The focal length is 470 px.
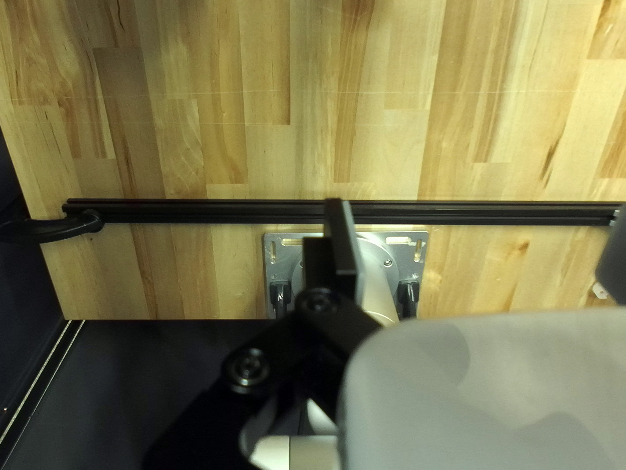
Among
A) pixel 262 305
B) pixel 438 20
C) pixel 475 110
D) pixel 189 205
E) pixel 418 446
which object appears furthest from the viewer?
pixel 262 305

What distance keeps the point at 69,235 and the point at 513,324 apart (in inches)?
19.27

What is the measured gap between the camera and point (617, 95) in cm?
46.5

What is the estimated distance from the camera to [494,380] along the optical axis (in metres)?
0.069

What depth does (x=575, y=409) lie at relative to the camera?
0.214ft

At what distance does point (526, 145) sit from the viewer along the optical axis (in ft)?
1.602

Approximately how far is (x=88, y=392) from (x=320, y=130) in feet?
2.013

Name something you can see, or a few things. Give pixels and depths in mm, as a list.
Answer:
- black rail (197, 211): 499 mm

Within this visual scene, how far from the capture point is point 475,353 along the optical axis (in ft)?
0.239

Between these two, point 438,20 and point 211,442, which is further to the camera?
point 438,20

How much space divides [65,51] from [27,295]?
0.451 metres

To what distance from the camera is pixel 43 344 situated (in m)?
0.779

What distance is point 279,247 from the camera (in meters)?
0.535

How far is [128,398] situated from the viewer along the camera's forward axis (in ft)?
2.523

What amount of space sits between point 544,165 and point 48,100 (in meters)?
0.509

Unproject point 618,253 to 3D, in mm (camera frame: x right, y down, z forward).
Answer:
(92, 5, 147)

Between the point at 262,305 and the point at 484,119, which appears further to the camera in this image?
the point at 262,305

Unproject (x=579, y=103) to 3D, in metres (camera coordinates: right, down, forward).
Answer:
(0.259, -0.128, 0.467)
